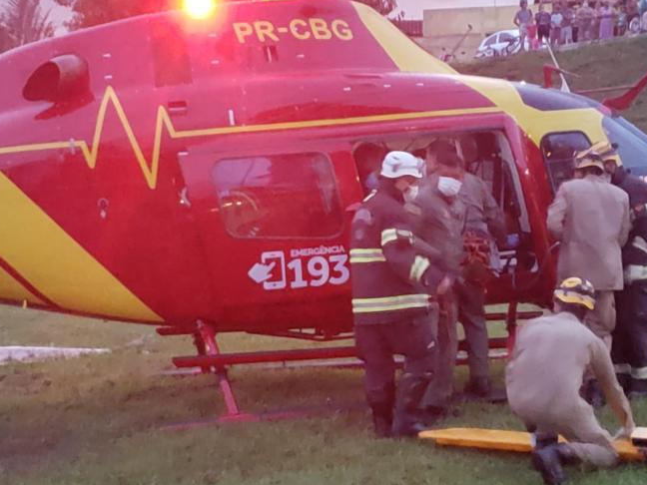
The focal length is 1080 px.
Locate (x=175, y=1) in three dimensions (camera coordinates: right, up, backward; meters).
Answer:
(-1.25, 2.04, -9.23)

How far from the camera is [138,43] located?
8.79m

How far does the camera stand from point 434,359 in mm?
7561

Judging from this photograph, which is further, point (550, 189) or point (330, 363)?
point (330, 363)

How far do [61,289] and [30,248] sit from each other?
397mm

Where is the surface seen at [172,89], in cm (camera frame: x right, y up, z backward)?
(-119, 121, -861)

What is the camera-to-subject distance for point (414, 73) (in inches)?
362

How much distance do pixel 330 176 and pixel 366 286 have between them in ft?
4.41

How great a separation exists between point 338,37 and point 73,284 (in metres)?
3.00

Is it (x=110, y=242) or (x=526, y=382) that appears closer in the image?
(x=526, y=382)

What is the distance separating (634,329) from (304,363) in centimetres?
387

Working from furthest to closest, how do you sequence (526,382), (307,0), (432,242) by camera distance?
1. (307,0)
2. (432,242)
3. (526,382)

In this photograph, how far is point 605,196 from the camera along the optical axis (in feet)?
25.7

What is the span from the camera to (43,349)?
12724 millimetres

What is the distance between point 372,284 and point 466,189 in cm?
148

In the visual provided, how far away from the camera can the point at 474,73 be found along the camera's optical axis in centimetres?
3591

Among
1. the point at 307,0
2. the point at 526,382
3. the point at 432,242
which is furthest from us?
the point at 307,0

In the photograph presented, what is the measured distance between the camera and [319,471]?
6896 millimetres

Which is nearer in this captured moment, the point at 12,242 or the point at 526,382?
the point at 526,382

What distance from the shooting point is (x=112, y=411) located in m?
9.24

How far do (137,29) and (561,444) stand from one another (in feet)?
15.8

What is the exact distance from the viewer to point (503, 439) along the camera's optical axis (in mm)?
6923

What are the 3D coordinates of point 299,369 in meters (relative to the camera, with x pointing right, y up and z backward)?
(-0.24, -1.24, -10.55)
